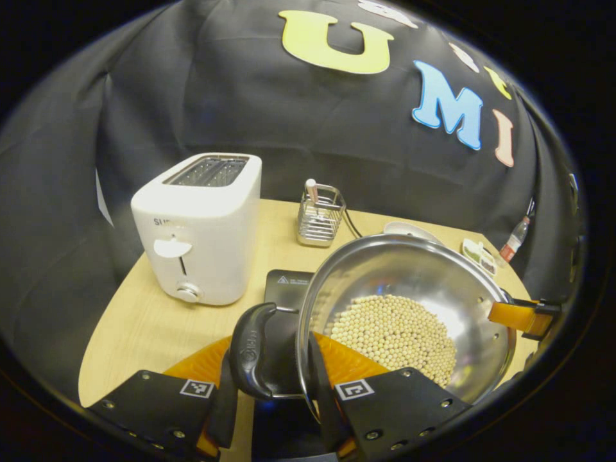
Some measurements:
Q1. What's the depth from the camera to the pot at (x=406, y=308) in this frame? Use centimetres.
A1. 23.5 centimeters

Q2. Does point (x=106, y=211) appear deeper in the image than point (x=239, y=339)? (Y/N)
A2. Y

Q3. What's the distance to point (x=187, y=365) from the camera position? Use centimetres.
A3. 7.3 centimeters

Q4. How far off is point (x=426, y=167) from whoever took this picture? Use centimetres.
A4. 58.9 centimeters

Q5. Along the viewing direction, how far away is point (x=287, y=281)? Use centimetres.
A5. 26.4 centimeters

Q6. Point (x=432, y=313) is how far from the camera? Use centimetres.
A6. 23.5 centimeters

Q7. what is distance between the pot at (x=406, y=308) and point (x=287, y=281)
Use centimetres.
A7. 16.9 centimeters

